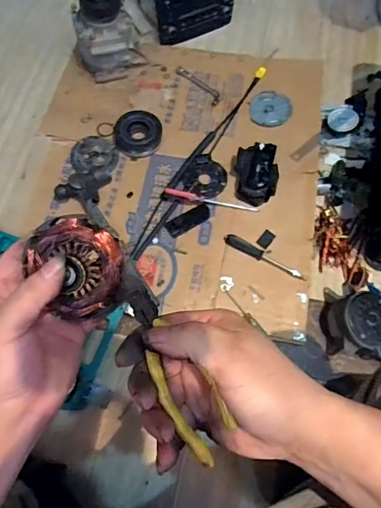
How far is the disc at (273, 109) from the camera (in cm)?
98.0
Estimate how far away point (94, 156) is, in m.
0.903
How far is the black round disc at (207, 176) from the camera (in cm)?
89.8
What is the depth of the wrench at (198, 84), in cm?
100.6
